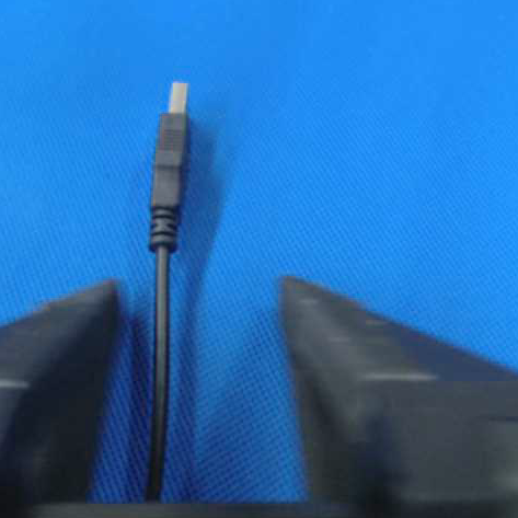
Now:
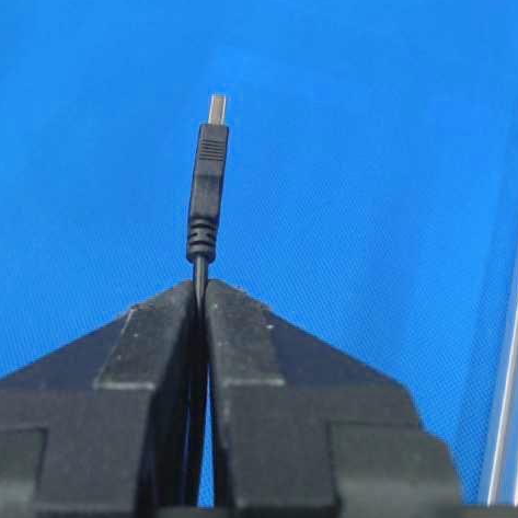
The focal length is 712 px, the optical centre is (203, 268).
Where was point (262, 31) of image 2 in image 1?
out of view
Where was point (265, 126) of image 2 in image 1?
out of view
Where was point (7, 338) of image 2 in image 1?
out of view
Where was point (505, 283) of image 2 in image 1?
out of view
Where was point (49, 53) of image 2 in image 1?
out of view
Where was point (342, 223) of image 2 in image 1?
[375, 76]
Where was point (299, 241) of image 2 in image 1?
[318, 100]
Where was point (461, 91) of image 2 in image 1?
out of view
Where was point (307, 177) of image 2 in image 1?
[323, 21]
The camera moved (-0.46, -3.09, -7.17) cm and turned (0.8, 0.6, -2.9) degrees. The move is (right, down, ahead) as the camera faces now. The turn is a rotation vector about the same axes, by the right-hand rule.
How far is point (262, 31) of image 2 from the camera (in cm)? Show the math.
Match in image 1: out of view, so can't triangulate
Estimated depth: about 31.2 cm
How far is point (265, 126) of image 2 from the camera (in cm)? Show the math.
Match in image 1: out of view, so can't triangulate
Estimated depth: about 28.8 cm
